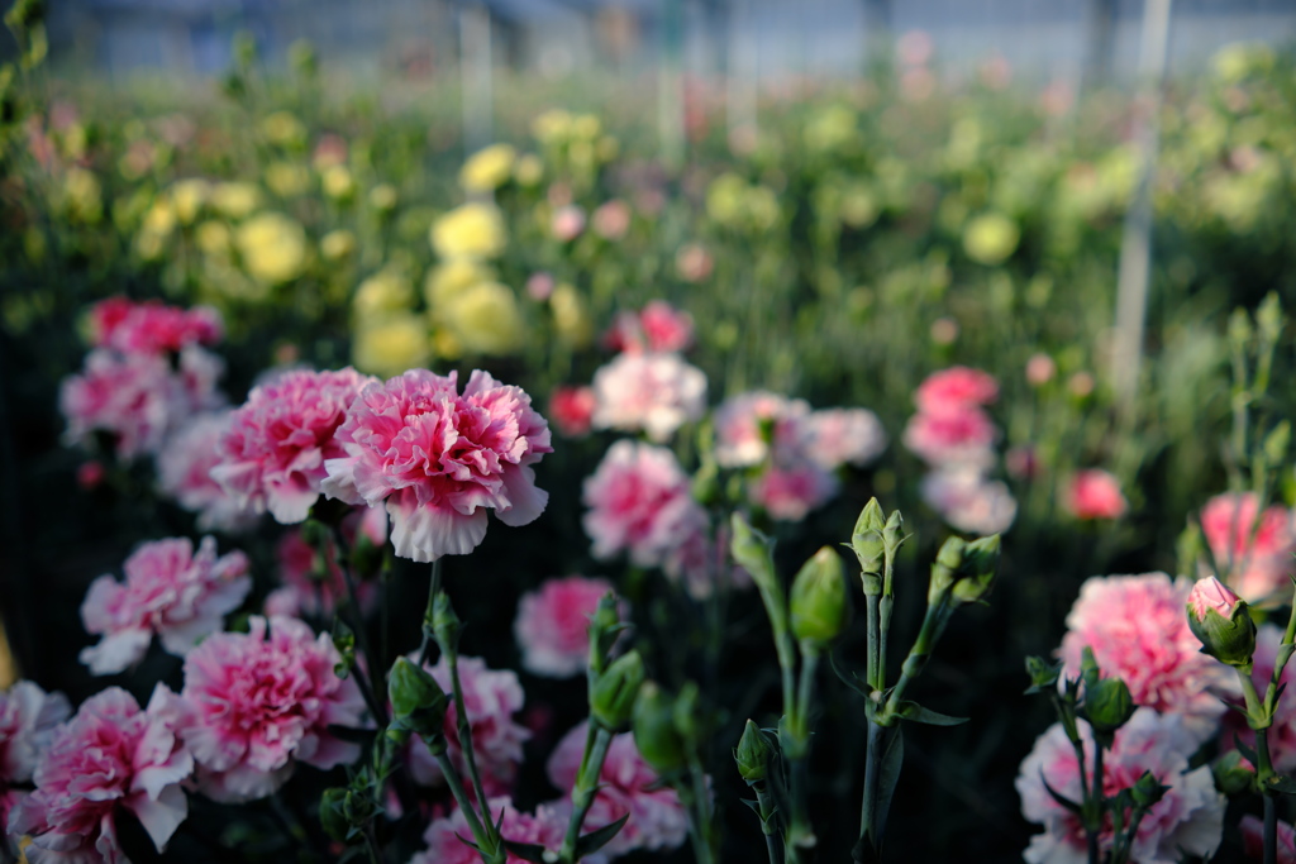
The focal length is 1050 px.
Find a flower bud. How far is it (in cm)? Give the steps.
Location: (819, 598)
Edges: (815, 643), (824, 547)
Size in the image = √((824 − 815)² + (643 − 547)²) = 96 px
Real size ≈ 2.5 cm
Distance from the camera = focal length × real size ÷ size in the image = 1050 × 2.5 ÷ 96 = 27.3 cm
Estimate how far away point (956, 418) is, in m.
0.819
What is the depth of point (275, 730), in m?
0.379
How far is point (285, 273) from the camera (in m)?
0.926
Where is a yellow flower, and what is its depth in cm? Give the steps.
Location: (391, 344)
Edges: (352, 354), (428, 337)
Size in the image = √((428 − 352)² + (354 − 337)²) = 78 px
Real size ≈ 6.2 cm
Distance from the camera = focal length × real size ÷ size in the image = 1050 × 6.2 ÷ 78 = 83.5 cm
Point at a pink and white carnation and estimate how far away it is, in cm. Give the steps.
Location: (442, 457)
Edges: (328, 461), (548, 452)
Size in the image = √((548 − 328)² + (461 − 452)²) = 220 px
Real size ≈ 7.2 cm
Distance from the camera = focal length × real size ÷ size in the image = 1050 × 7.2 ÷ 220 = 34.4 cm
